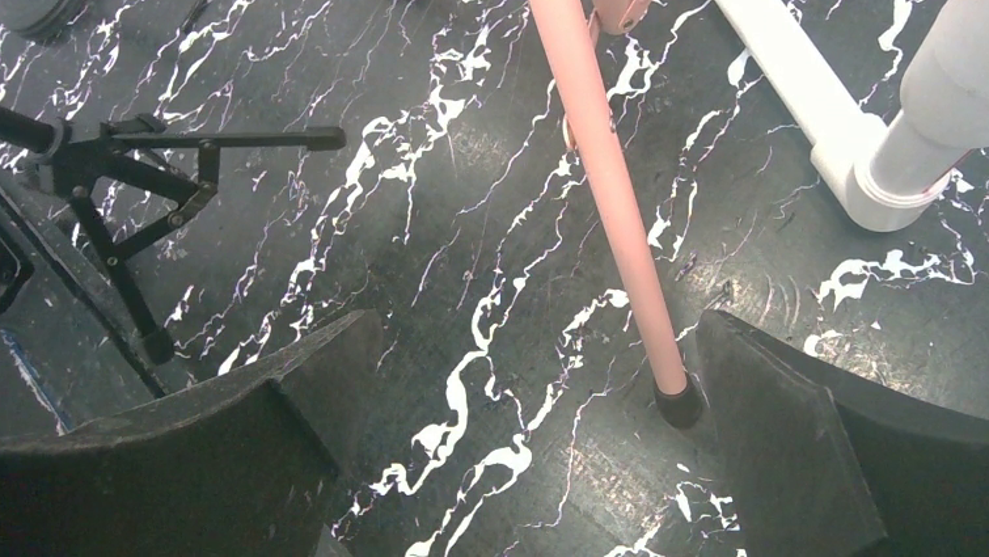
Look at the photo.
From the end effector fingertips to the black tripod feet at <680, 406> it is 5.7 in.
From the end effector fingertips to the black stand pole at <75, 160> it is 9.9 in.
